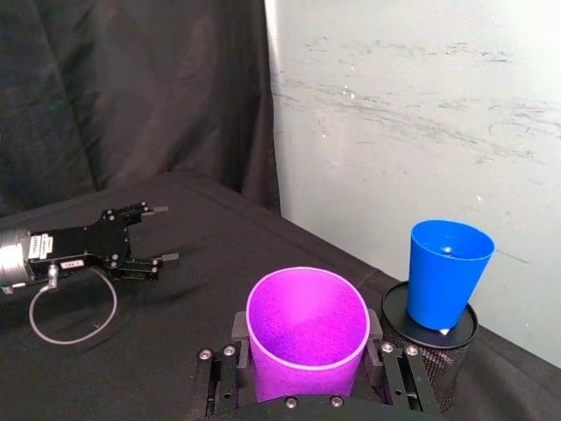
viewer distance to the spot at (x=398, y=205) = 78.4 centimeters.
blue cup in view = Yes.
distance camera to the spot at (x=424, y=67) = 63.7 centimeters.
